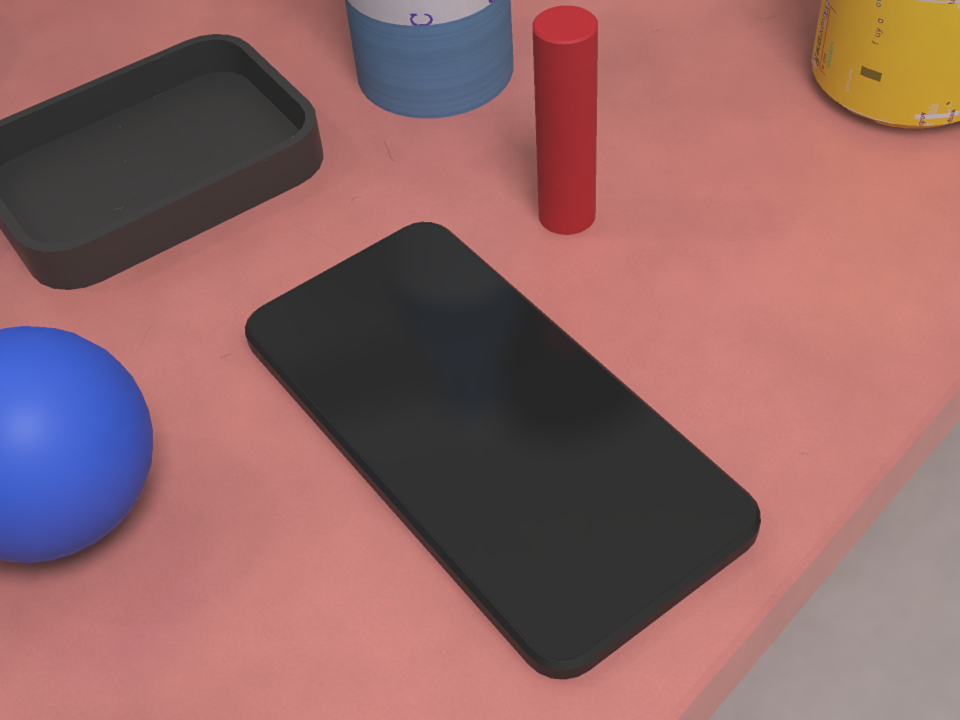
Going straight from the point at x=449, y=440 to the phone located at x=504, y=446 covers 1.6 centimetres.
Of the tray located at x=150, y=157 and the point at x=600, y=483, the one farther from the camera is the tray located at x=150, y=157.
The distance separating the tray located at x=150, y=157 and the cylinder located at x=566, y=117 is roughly 16.2 centimetres.
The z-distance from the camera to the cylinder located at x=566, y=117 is 38.0 centimetres.
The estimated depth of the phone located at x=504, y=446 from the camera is 35.1 centimetres.
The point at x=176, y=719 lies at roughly 31.2 centimetres from the camera.
